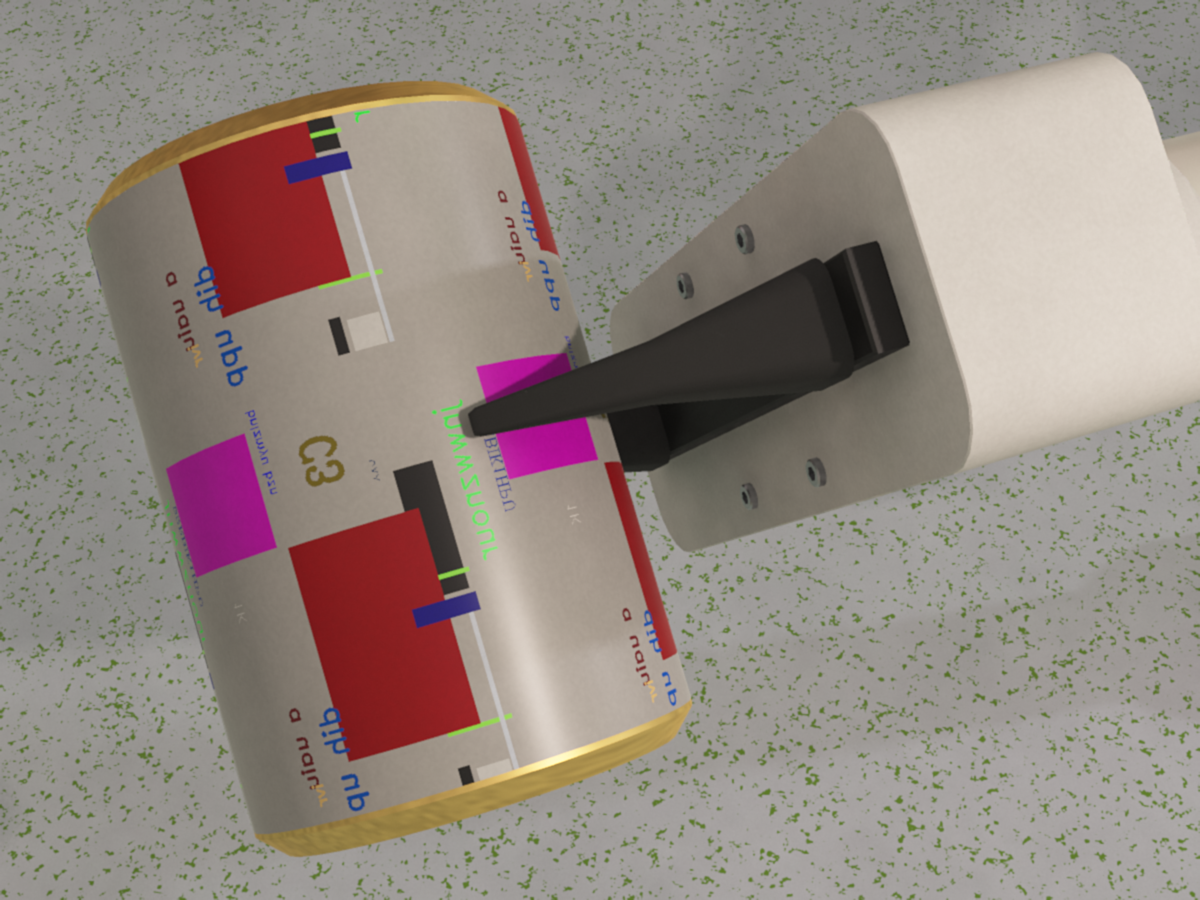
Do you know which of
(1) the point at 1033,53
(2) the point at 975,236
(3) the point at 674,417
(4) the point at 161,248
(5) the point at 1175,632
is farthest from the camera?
(1) the point at 1033,53

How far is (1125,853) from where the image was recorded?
21.59 inches

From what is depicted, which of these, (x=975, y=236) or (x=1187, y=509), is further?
(x=1187, y=509)

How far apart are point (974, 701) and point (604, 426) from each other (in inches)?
13.03

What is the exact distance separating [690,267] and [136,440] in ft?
1.339

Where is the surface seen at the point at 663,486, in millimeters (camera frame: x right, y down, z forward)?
(13, 8, 383)

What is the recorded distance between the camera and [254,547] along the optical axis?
269 millimetres

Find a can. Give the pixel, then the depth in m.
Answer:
[362,473], 0.264 m

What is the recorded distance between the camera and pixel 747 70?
32.81 inches

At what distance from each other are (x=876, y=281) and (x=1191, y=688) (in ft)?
1.235

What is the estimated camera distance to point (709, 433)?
33.0 cm

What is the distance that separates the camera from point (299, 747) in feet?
0.880

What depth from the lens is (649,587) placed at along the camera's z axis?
28.9 cm

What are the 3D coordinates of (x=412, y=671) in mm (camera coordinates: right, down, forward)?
(-27, 32, 262)

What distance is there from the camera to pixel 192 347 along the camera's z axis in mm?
272

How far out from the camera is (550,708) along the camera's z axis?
265 millimetres

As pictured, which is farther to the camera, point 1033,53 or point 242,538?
point 1033,53

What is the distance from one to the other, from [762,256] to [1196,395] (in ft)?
0.244
